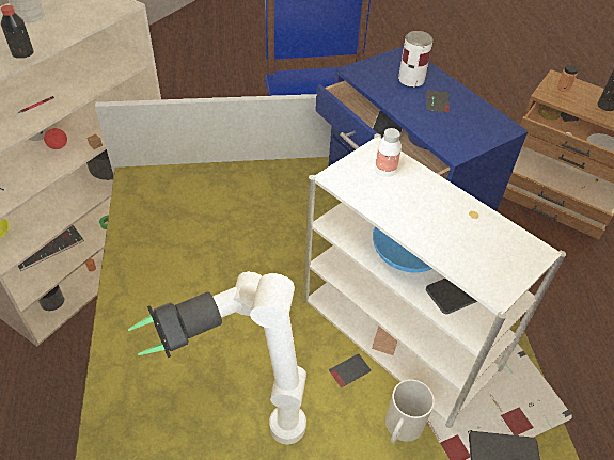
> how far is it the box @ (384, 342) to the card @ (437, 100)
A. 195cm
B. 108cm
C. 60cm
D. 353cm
C.
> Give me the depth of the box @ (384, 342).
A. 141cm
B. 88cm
A.
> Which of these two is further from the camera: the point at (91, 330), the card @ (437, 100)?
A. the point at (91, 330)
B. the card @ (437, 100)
A.
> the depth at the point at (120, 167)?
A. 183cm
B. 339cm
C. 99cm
A.
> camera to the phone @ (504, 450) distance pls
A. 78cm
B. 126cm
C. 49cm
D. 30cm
B.
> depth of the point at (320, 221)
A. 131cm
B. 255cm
A.
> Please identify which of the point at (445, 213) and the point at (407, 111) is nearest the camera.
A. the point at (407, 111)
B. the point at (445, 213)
B.
